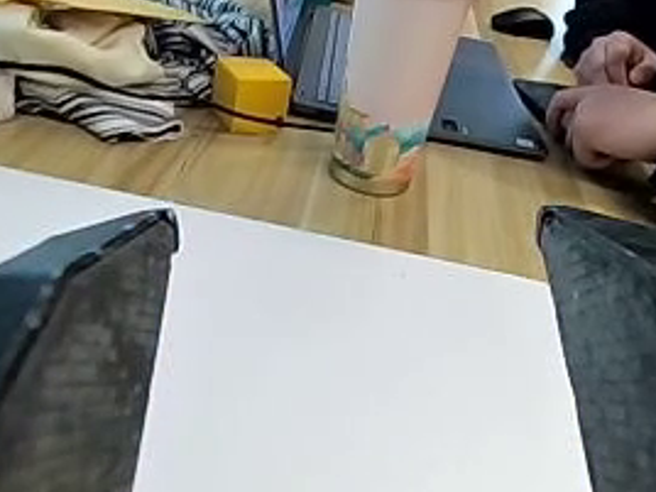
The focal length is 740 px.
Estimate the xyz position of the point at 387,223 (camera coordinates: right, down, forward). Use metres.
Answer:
(0.043, -0.016, 0.524)

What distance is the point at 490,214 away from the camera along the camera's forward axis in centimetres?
56.5

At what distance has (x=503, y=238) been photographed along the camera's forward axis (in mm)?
536

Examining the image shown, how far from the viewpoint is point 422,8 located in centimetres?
47.4

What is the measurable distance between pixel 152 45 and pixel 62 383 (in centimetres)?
60.4

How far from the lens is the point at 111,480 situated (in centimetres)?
8.3

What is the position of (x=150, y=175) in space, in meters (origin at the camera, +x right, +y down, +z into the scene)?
(-0.124, -0.050, 0.522)

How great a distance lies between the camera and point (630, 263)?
2.91 inches

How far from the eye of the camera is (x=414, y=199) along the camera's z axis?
560mm

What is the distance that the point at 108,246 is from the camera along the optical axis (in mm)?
80

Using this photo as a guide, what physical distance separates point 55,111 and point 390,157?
0.818ft

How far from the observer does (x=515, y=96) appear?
2.573ft

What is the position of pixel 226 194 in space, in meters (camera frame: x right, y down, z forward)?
(-0.071, -0.037, 0.519)

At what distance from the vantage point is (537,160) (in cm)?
66.7

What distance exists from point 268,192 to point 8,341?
18.56 inches
